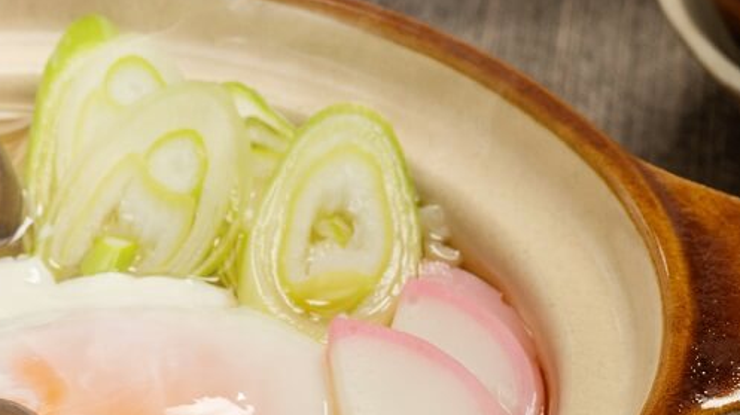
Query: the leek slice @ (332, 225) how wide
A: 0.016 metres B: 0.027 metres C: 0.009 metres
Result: B: 0.027 metres
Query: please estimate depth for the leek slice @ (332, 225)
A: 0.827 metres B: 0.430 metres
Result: B: 0.430 metres
